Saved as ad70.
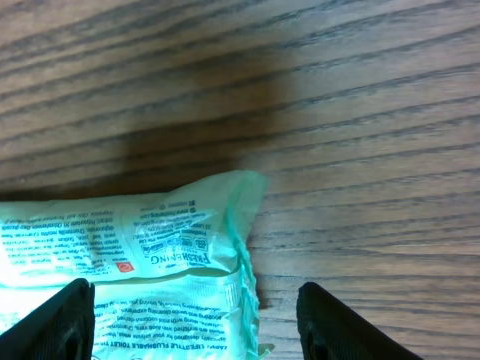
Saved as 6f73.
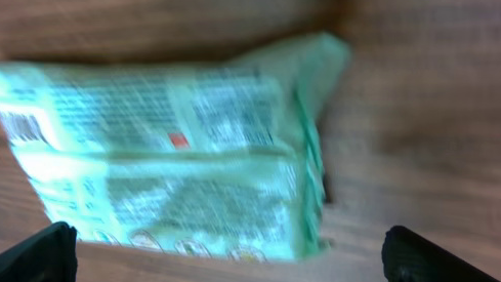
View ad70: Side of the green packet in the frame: left.
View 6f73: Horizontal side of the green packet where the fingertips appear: right
